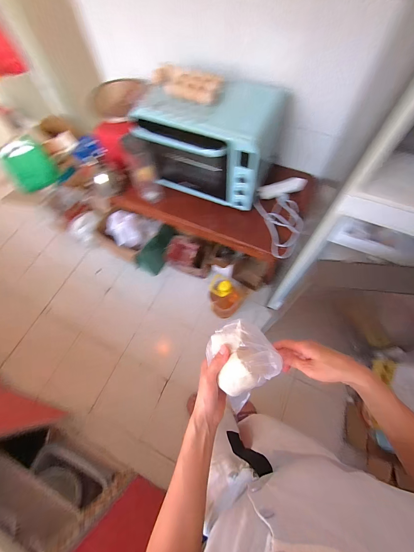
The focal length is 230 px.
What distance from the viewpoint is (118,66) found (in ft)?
3.90

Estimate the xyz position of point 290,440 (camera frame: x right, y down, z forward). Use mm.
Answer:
(201, 393, 561)

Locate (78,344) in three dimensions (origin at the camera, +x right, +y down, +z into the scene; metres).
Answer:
(-0.747, 0.399, 1.362)

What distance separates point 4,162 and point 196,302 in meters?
1.43

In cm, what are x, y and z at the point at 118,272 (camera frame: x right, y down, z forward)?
(-56.2, -2.3, 149.2)

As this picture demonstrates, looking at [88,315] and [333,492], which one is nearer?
[333,492]

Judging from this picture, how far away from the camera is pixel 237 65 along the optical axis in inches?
42.41

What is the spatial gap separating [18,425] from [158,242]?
1.28 metres

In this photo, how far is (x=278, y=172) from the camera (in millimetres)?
1118

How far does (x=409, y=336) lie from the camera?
35.74 inches

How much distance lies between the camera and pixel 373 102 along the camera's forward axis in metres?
0.77

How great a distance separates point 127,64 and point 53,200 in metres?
0.88

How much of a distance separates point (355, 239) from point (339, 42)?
70.5 cm

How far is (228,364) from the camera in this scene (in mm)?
351

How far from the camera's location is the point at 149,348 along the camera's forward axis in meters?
1.33

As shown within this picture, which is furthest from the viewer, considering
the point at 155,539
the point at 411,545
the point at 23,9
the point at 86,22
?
the point at 23,9

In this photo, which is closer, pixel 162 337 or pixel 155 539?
pixel 155 539

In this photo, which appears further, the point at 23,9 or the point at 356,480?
the point at 23,9

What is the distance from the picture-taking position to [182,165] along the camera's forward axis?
1.03 m

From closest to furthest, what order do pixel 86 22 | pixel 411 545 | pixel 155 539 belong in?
pixel 411 545 < pixel 155 539 < pixel 86 22

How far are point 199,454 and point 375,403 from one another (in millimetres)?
253

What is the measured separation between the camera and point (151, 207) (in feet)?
3.91

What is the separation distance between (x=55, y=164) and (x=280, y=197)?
1.49 m
